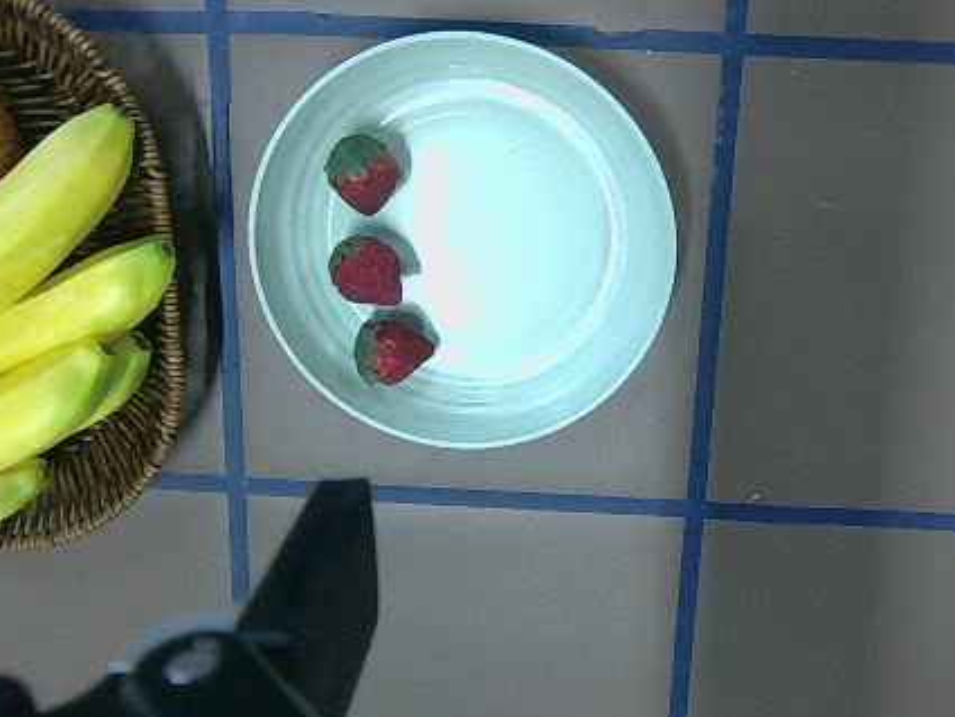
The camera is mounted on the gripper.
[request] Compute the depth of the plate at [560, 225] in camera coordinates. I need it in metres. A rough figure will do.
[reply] 0.50 metres
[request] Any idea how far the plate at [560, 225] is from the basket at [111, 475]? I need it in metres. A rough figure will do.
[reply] 0.25 metres
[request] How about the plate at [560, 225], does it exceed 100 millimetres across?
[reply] yes
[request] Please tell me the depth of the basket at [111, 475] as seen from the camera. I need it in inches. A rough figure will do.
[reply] 20 inches
